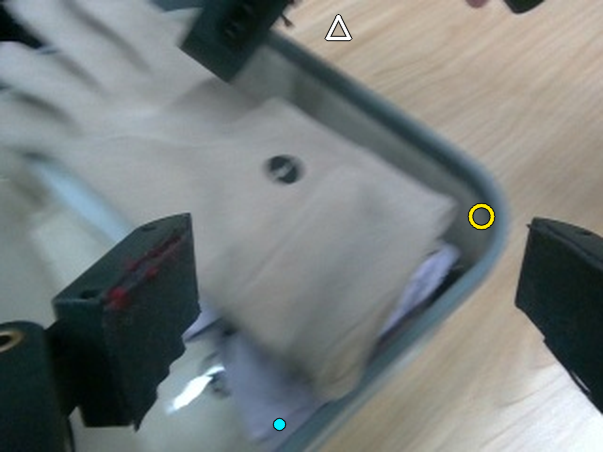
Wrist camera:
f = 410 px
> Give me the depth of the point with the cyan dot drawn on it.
14.6 cm
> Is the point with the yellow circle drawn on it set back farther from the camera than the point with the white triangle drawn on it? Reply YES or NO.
NO
